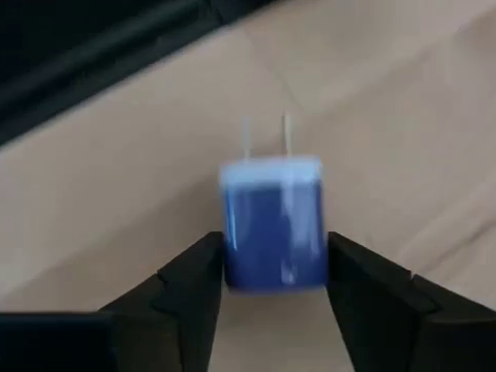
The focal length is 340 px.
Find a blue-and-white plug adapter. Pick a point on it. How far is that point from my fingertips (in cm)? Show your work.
Where the fingertips would meet: at (271, 244), depth: about 10.9 cm
Blue-and-white plug adapter: at (275, 223), depth: about 9.0 cm
Forward = object depth - fingertip depth = 9.0 - 10.9 = -1.9 cm
Right of the fingertips: about -0.1 cm
Down from the fingertips: about -0.9 cm
Straight-line distance = sqrt(forward^2 + right^2 + down^2) = sqrt((-1.9)^2 + (-0.1)^2 + (-0.9)^2) = 2.1 cm
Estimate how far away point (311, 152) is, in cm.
11.6
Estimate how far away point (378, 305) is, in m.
0.070
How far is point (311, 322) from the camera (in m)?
0.109
